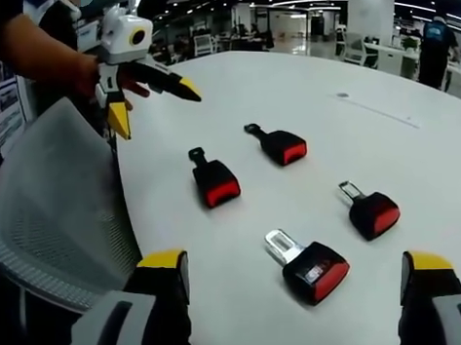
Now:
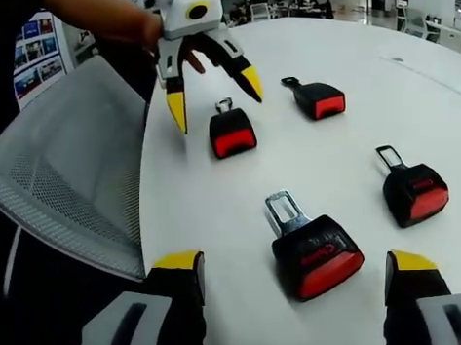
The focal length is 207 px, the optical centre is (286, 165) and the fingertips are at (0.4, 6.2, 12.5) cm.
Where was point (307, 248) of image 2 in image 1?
[310, 265]
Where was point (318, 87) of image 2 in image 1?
[281, 135]
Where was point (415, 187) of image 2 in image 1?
[374, 210]
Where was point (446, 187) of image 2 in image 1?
[397, 206]
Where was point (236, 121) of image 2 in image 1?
[218, 173]
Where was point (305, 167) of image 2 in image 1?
[285, 207]
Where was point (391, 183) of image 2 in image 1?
[355, 210]
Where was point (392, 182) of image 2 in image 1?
[355, 209]
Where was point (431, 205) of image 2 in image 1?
[387, 221]
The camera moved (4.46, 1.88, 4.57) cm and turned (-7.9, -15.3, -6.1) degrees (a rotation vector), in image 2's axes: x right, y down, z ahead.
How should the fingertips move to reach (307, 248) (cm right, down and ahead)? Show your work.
Same point in image 1: (310, 265)
Lens distortion: large, but it mostly cancels out here
Without the rotation = (310, 265) rotated by (7.9, 15.3, 6.1) degrees = (356, 241)
Disparity in x = 356 - 307 = 49 px
Pixels from centre = 356 - 286 = 70 px
Depth = (focal length * move right - pixels from centre * move ahead) / disparity = (207 * 4.46 - 70 * 4.57) / 49 = (923.22 - 319.9) / 49 = 603.32 / 49 = 12.3 cm
Right of the camera ~ 1.4 cm
Down from the camera ~ 5.2 cm
Offset = (right, down, depth) - fingertips = (1.4, 5.2, 12.3) - (0.4, 6.2, 12.5) = (1.0, -1.0, -0.2) cm
Would closing now pinch that exact spot? yes
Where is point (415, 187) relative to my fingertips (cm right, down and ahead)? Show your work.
Same point in image 1: (374, 210)
Lens distortion: too large to triangulate
Depth ~ 13.9 cm
Right of the camera ~ 10.2 cm
Down from the camera ~ 1.8 cm
Offset = (right, down, depth) - fingertips = (10.2, 1.8, 13.9) - (0.4, 6.2, 12.5) = (9.8, -4.4, 1.4) cm
Would closing now pinch that exact spot? no
